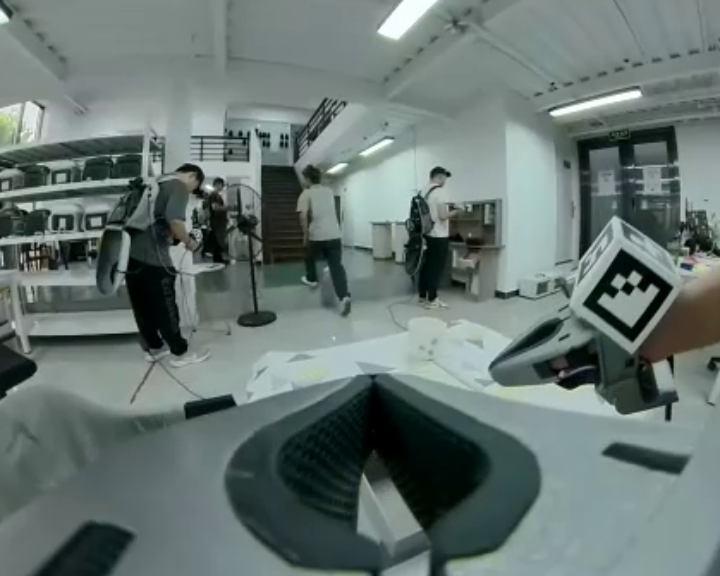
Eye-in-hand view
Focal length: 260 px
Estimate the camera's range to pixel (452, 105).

Its depth is about 3.25 metres.

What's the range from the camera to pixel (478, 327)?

Its depth is about 0.84 metres.

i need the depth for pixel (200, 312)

Somewhere near 2.69 metres.

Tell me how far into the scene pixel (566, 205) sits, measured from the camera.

That's 3.57 metres.

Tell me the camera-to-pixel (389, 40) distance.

Maybe 1.91 metres.

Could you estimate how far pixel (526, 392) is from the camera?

Its depth is about 0.50 metres.

